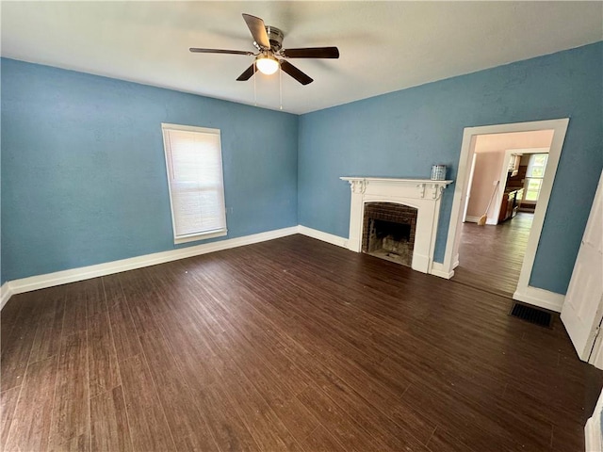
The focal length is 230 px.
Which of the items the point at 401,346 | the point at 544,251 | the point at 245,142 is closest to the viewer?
the point at 401,346

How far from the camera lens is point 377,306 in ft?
8.82

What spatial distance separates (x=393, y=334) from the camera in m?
2.23

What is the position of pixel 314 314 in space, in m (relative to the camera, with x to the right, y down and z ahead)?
(0.14, 0.96, 2.52)

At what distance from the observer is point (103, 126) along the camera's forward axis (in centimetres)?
313

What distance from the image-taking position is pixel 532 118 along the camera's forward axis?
2.53 metres

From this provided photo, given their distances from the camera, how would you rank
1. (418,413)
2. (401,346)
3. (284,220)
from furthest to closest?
(284,220) → (401,346) → (418,413)

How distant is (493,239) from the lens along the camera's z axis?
205 inches

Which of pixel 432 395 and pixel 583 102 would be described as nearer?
pixel 432 395

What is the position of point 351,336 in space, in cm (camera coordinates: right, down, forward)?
(48, 104, 221)

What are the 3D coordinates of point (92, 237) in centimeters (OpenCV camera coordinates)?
(-293, 17, 328)

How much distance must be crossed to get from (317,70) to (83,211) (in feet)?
11.8

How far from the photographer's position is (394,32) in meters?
2.05

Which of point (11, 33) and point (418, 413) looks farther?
point (11, 33)

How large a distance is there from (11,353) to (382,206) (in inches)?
180

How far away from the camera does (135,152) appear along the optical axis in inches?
134

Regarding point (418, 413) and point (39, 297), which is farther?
point (39, 297)

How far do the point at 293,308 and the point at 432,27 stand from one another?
2.94 m

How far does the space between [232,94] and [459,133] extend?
3.41 metres

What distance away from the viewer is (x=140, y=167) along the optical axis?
3.49m

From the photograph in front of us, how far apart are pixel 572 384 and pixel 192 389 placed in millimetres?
2769

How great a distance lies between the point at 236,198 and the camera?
4609mm

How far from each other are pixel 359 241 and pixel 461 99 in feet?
8.41
